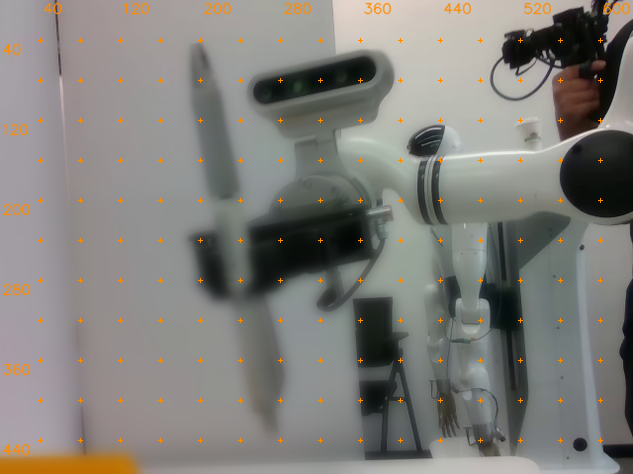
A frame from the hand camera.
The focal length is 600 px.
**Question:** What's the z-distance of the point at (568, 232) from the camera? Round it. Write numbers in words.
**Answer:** Six feet

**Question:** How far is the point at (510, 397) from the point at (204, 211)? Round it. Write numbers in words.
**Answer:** Five feet

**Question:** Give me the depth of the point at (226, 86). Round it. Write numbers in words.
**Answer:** Three feet

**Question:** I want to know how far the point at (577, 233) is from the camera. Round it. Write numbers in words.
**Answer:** Six feet

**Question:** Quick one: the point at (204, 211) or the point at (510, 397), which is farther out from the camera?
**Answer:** The point at (510, 397)

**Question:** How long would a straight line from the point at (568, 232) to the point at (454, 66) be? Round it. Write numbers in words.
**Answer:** Three feet

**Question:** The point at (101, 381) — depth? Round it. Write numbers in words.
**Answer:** Three feet

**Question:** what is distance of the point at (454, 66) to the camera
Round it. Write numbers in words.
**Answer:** Nine feet

